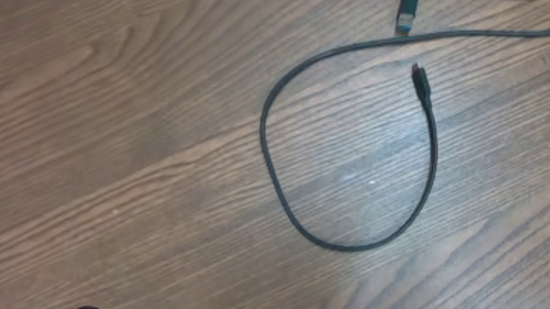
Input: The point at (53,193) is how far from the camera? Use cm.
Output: 44.4 centimetres
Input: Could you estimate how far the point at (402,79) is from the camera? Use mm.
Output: 415 millimetres
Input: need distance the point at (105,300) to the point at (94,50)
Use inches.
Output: 8.4 inches
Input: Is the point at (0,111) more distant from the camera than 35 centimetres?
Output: yes
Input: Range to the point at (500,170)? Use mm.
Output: 389 millimetres
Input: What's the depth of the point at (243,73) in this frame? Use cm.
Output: 43.7 centimetres
